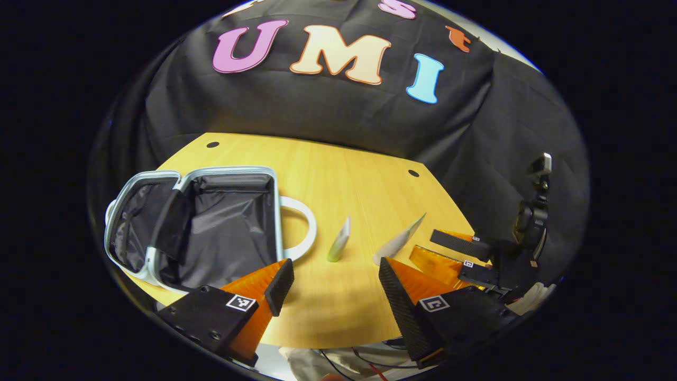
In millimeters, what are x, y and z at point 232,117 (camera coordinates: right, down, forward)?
(-466, -382, 569)

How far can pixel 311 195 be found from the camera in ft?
1.464

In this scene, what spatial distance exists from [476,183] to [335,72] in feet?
2.743

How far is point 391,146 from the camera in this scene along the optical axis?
748mm

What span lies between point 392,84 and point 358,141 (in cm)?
33.5

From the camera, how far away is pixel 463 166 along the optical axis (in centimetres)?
71.9

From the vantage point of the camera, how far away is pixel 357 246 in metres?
0.348

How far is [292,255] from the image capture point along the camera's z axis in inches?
10.38

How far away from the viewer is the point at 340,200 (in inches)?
17.91

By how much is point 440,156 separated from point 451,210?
408 mm

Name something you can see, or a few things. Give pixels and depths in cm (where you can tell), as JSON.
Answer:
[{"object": "large tube", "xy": [399, 245]}, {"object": "slim tube", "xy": [338, 247], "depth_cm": 27.0}, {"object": "white carry handle", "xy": [309, 233], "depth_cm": 30.1}, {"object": "pale blue suitcase", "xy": [227, 170], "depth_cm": 33.6}]

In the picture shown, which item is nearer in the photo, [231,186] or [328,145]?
[231,186]

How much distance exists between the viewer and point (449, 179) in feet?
2.695

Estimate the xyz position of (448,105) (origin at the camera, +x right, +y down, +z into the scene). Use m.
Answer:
(0.527, -0.482, 0.579)

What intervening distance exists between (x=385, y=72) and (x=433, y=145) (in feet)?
1.574

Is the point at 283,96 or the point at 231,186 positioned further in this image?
the point at 283,96

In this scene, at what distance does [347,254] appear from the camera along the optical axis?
1.071 ft

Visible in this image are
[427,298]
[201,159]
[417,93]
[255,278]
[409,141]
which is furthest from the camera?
[409,141]
